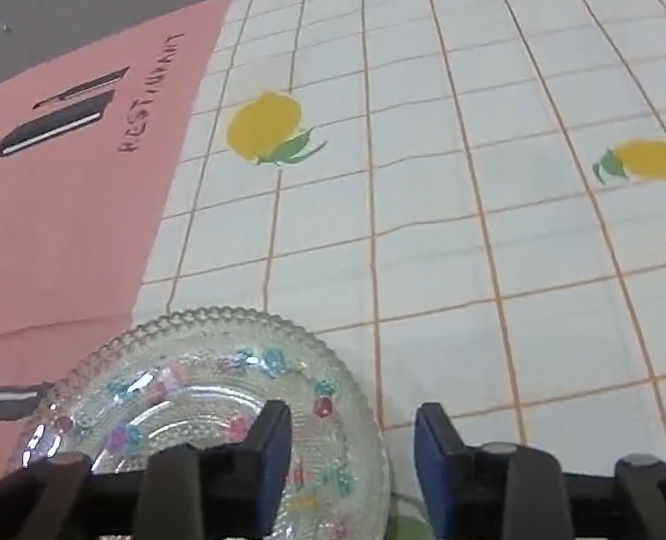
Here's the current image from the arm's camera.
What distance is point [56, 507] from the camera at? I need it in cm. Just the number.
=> 7
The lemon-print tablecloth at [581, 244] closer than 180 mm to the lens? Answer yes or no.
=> No.
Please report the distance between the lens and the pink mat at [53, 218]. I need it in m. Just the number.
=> 0.39
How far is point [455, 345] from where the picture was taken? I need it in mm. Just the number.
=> 240
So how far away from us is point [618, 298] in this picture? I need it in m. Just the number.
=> 0.23
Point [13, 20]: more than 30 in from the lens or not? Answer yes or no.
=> Yes.
